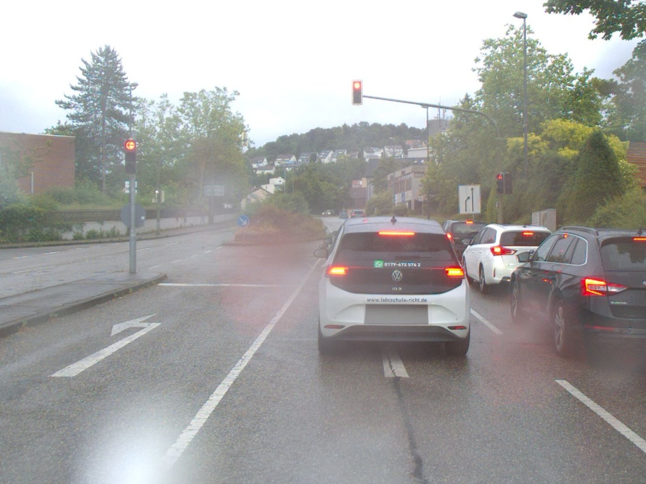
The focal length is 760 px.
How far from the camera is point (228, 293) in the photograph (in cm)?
1589

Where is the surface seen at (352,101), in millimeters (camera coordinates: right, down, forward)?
(1221, -5542, 31557)

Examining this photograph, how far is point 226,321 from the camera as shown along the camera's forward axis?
11855mm

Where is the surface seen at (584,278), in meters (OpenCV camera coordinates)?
(2.83, 0.38, 8.13)

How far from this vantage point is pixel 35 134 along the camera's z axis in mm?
81428

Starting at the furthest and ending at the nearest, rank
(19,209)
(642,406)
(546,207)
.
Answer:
(19,209) → (546,207) → (642,406)

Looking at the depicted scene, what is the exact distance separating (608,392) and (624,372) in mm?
881

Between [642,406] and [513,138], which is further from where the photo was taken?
[513,138]

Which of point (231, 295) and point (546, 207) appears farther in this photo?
point (546, 207)

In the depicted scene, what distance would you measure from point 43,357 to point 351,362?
3.38 metres

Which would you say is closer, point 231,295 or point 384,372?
point 384,372

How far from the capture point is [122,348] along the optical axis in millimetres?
9275

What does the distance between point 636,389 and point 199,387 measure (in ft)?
13.9

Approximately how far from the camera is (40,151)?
268 feet

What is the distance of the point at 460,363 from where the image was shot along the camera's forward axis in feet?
27.0

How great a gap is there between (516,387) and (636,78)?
12.9 m

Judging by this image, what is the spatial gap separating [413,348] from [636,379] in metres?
2.39

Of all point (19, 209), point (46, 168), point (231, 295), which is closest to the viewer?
point (231, 295)

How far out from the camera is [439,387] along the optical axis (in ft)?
27.0

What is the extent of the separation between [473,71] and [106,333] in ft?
170

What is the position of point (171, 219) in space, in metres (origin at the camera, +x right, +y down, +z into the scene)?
(-12.73, -1.83, 65.41)

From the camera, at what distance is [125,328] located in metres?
10.9

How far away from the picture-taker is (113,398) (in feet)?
22.3
